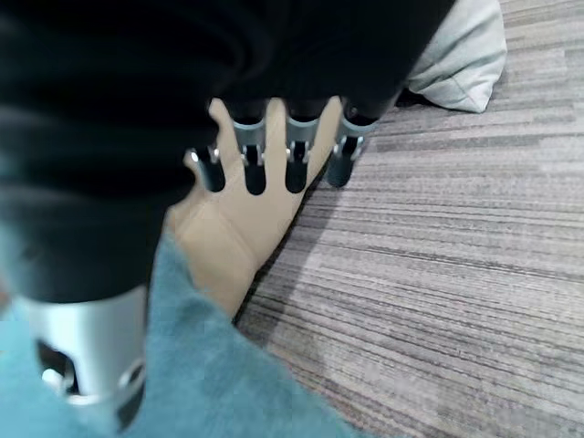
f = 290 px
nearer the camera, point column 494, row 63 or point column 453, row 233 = Point column 453, row 233.
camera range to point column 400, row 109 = 69 centimetres.
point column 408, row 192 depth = 50 centimetres.
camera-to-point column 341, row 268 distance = 44 centimetres.
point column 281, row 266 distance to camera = 49 centimetres.
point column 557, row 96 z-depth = 52 centimetres.
